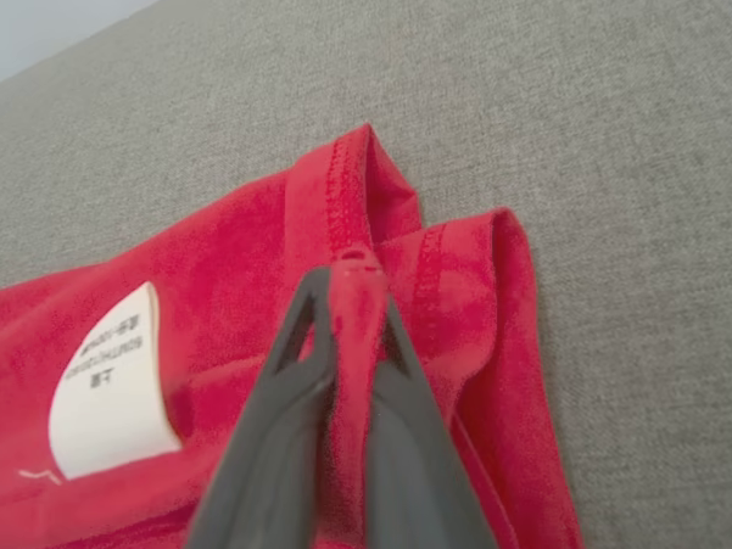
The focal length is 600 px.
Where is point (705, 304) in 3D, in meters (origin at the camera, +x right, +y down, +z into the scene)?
(0.067, 0.006, 0.120)

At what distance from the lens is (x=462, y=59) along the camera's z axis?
0.600 ft

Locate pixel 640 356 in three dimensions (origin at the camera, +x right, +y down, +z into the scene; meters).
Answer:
(0.054, 0.016, 0.121)

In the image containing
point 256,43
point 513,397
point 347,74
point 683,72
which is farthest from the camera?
point 256,43

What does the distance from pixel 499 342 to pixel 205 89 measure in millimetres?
179

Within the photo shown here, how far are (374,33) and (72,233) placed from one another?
5.46 inches

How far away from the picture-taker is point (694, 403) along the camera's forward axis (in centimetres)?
11.4

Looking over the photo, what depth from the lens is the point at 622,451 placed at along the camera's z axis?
116mm

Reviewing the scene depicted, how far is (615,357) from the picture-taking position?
0.405 ft

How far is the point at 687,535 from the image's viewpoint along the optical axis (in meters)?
0.107

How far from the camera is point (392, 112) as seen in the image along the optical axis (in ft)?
0.605

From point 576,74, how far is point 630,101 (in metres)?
0.018

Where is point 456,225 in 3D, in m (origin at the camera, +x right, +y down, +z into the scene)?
(0.019, -0.010, 0.128)

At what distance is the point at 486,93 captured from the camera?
0.560 feet

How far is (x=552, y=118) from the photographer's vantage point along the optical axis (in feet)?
0.511

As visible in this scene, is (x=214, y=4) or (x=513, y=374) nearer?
(x=513, y=374)

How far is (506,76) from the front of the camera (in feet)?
0.561

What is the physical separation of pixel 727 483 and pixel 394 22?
17.2 centimetres

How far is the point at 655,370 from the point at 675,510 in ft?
0.082

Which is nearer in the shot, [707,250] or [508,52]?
[707,250]

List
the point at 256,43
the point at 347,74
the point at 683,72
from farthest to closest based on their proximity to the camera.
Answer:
the point at 256,43 → the point at 347,74 → the point at 683,72

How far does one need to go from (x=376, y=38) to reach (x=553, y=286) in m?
0.121
